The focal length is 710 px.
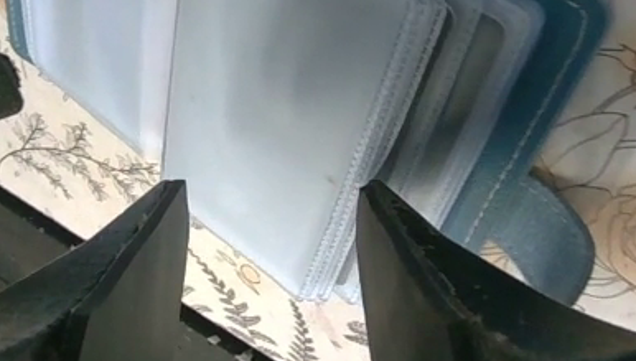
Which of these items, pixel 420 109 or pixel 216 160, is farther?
pixel 216 160

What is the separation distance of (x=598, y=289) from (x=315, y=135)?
66 millimetres

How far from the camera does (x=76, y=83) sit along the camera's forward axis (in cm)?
20.3

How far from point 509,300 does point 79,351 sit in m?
0.049

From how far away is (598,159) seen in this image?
13.6 centimetres

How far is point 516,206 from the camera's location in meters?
0.150

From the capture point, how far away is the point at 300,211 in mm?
166

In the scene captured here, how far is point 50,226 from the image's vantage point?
301 millimetres

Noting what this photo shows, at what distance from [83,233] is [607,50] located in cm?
21.9

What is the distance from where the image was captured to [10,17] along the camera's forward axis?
0.671ft

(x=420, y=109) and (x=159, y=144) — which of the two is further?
(x=159, y=144)

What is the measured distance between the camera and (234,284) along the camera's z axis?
0.778ft

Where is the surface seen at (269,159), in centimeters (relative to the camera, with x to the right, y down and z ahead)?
(-1.1, -0.5, 16.3)

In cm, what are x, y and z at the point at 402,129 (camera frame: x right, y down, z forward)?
(1.7, -1.0, 14.2)

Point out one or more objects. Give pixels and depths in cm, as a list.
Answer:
- holder (277,33): 14.2 cm

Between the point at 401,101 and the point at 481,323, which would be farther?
the point at 401,101

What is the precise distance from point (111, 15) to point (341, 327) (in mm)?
111

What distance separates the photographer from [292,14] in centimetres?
13.7
